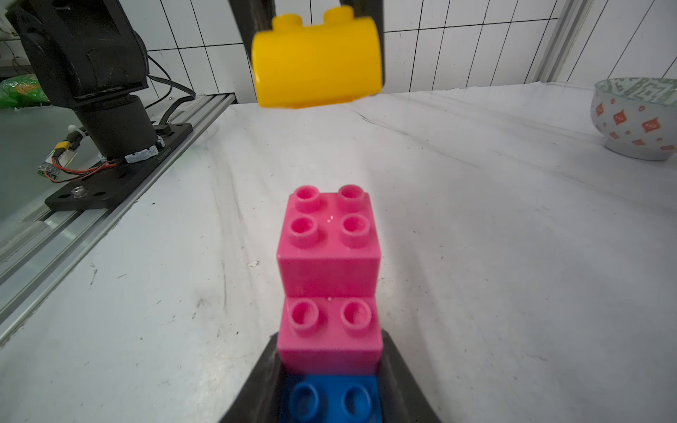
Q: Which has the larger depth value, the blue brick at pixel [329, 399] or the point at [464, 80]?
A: The point at [464, 80]
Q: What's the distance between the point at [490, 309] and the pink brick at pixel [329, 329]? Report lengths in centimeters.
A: 11.4 centimetres
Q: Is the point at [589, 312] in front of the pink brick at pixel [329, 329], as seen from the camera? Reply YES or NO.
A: NO
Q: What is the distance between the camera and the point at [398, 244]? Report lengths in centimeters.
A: 17.6 centimetres
